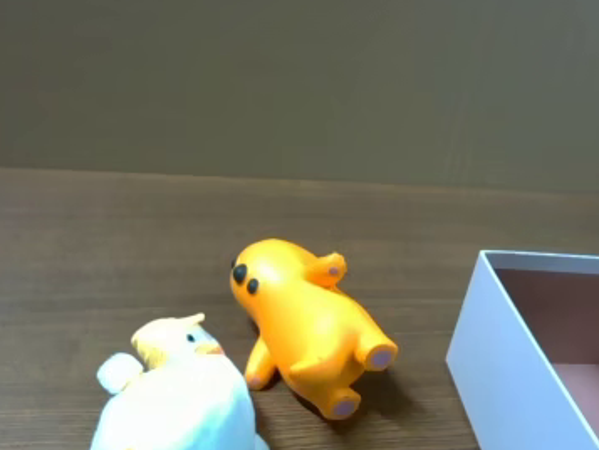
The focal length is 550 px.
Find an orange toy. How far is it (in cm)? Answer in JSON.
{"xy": [321, 343], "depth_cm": 30.6}
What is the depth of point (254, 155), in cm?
59.7
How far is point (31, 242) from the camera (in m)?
0.452
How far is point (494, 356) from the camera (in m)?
0.310
